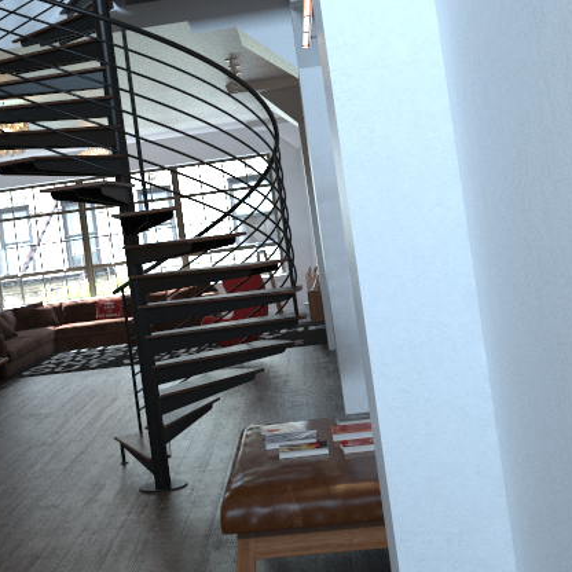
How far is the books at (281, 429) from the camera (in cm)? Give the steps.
Edges: (261, 431), (306, 425)
True span ~ 23.0 cm
Apparent span = sqrt((306 - 261)**2 + (431 - 425)**2) = 45 px
Focal length ~ 1220 px
Depth = focal length * true span / apparent span = 1220 * 23.0 / 45 = 623.6 cm
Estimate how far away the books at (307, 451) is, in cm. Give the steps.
Edges: (278, 453), (328, 449)
True span ~ 23.2 cm
Apparent span = sqrt((328 - 278)**2 + (453 - 449)**2) = 50 px
Depth = focal length * true span / apparent span = 1220 * 23.2 / 50 = 566.1 cm
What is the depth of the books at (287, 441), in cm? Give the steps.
Edges: (264, 442), (317, 438)
True span ~ 25.8 cm
Apparent span = sqrt((317 - 264)**2 + (442 - 438)**2) = 53 px
Depth = focal length * true span / apparent span = 1220 * 25.8 / 53 = 593.9 cm
